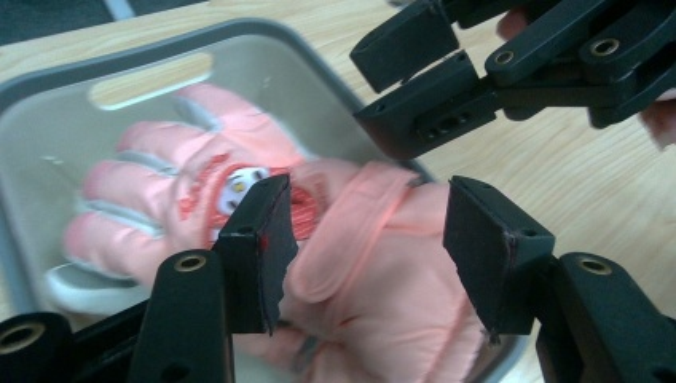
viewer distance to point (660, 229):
32 centimeters
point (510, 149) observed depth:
35 centimeters
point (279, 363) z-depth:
16 centimeters
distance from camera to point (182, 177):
15 centimeters
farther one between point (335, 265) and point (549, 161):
point (549, 161)
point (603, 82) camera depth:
8 centimeters
